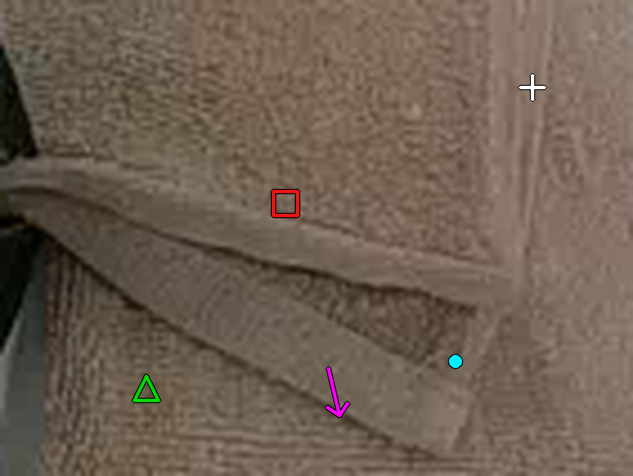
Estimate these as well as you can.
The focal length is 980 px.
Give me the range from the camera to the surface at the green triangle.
19.8 centimetres
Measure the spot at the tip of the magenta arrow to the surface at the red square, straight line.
4.6 centimetres
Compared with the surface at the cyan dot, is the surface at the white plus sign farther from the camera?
yes
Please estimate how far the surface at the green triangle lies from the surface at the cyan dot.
6.6 centimetres
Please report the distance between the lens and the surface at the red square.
20.9 centimetres
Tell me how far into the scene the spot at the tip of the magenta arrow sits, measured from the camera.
20.5 centimetres
